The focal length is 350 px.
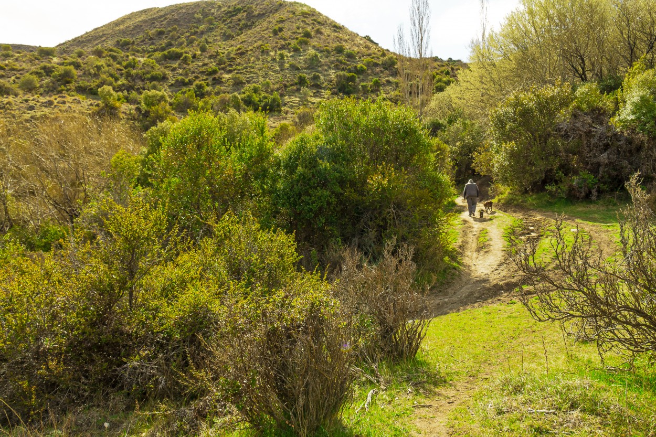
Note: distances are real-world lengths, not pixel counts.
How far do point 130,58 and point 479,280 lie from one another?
194 feet

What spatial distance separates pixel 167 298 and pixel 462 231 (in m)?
12.3

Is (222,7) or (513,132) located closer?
(513,132)

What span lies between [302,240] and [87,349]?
810 centimetres

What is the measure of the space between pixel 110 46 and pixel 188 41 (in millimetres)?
12300

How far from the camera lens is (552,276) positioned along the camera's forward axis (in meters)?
9.77

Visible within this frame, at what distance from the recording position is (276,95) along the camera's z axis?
41188 mm

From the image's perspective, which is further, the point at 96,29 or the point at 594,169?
the point at 96,29

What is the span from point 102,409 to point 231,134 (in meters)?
15.1

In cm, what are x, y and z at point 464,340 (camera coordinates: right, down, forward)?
(288, 258, 743)

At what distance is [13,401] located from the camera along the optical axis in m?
5.46

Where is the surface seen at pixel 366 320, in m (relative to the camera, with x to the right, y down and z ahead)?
(0.68, 1.84, 6.32)

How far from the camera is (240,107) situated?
39.1 m

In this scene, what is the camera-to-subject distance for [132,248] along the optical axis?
21.9 ft

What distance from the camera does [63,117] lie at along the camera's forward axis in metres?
23.3

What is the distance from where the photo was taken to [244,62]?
5259 centimetres

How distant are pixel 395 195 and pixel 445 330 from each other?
18.8ft

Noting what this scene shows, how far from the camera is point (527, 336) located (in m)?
6.96

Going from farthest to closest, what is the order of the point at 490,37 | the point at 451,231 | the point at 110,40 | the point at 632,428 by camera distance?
the point at 110,40, the point at 490,37, the point at 451,231, the point at 632,428

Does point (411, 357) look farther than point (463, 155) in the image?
No

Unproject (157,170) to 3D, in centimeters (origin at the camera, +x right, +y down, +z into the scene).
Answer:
(-754, -213, 1554)

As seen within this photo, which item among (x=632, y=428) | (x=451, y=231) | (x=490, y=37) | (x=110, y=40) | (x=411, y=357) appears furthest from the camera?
(x=110, y=40)

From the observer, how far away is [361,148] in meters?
14.2
